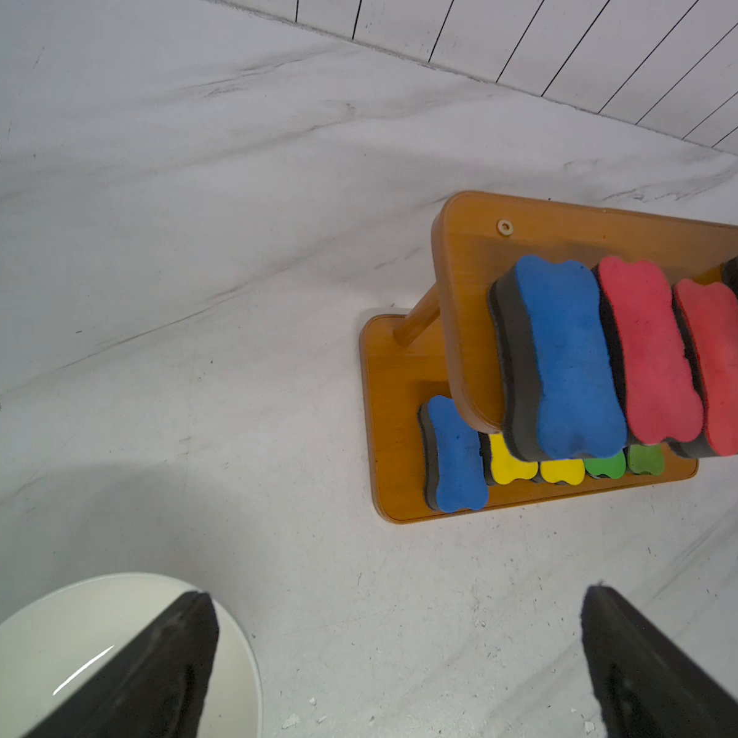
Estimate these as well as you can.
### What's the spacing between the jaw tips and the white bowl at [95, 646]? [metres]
roughly 0.208 m

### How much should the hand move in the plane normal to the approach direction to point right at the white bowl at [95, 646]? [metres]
0.151 m to the left, then 0.126 m down

